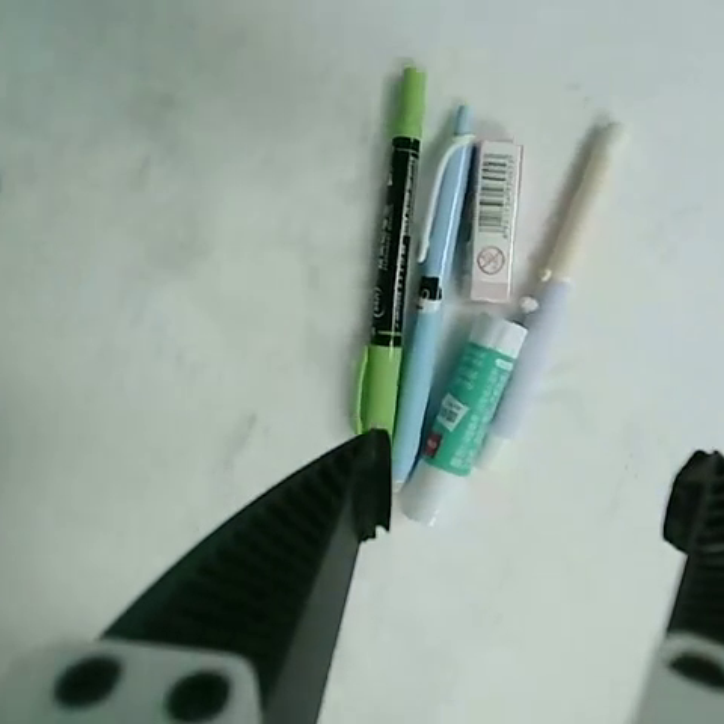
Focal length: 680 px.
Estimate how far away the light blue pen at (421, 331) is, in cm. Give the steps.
Real size ~ 14.4 cm
Edge pixels: (395, 484), (462, 105)
Size in pixels = sqrt((462 - 395)**2 + (484 - 105)**2) = 385 px
Distance from the camera = focal length * real size / size in pixels = 680 * 14.4 / 385 = 25.4 cm
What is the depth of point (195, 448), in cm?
24.7
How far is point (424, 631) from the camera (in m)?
0.267
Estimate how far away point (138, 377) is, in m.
0.242
